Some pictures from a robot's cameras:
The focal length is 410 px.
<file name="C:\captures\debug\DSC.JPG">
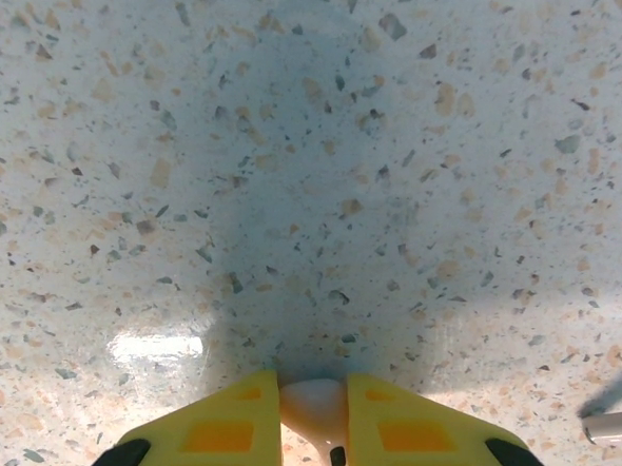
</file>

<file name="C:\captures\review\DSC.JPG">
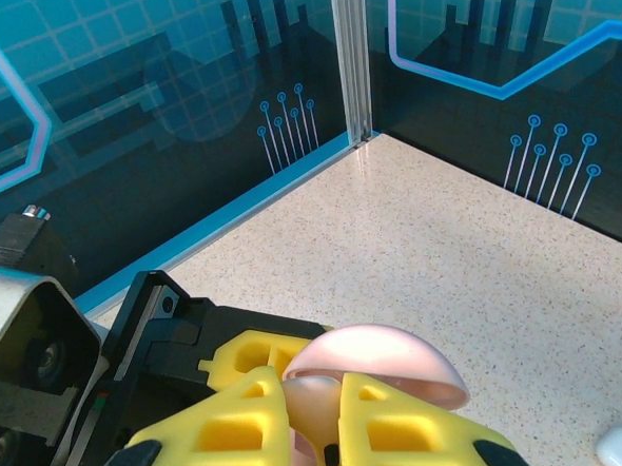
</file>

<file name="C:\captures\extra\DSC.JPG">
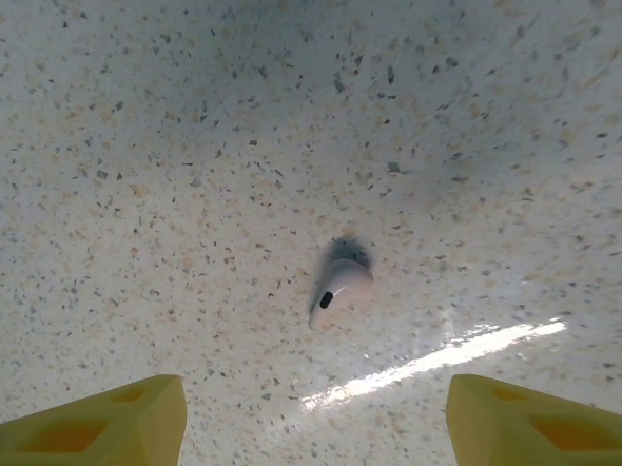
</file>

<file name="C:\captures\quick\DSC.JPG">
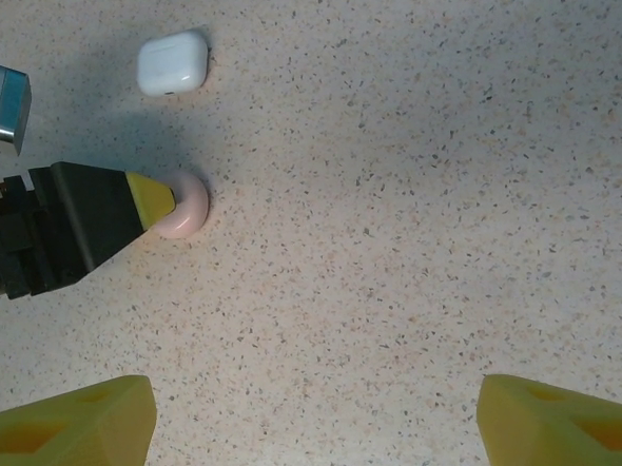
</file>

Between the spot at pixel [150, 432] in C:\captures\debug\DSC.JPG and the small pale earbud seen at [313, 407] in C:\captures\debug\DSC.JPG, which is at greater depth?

small pale earbud seen at [313, 407] in C:\captures\debug\DSC.JPG

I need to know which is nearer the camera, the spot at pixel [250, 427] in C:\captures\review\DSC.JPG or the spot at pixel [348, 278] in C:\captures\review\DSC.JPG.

spot at pixel [250, 427] in C:\captures\review\DSC.JPG

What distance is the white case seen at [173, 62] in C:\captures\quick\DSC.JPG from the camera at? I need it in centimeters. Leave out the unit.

30.4

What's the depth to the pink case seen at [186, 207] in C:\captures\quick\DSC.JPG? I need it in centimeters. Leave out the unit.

28.7

